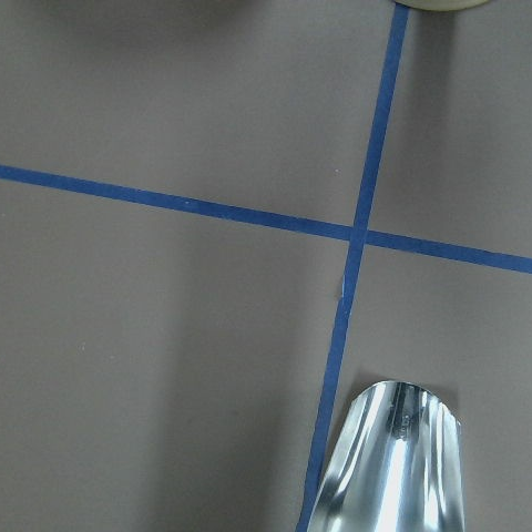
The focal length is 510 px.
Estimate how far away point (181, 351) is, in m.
0.365
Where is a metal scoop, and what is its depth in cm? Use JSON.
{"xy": [391, 477], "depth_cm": 33.2}
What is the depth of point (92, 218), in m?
0.370
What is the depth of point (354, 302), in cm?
35.3
